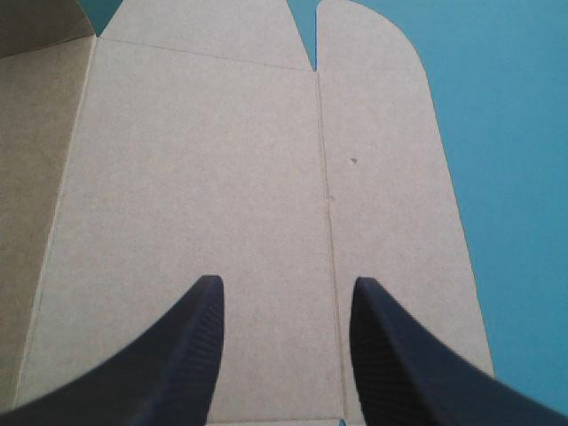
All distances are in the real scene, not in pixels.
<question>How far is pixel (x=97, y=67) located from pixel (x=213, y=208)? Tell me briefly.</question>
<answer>16.2cm or so.</answer>
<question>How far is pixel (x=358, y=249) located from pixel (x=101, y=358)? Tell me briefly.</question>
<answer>18.2cm or so.</answer>
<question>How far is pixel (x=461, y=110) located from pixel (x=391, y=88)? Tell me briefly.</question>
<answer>6.3cm or so.</answer>
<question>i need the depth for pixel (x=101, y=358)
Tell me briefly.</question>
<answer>Looks like 26.7cm.</answer>
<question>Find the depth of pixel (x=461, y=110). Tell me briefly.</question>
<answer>Depth: 38.5cm.</answer>
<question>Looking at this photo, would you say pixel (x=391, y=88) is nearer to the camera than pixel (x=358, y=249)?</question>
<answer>No</answer>
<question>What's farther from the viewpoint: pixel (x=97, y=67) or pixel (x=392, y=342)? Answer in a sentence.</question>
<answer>The farther one is pixel (x=97, y=67).</answer>
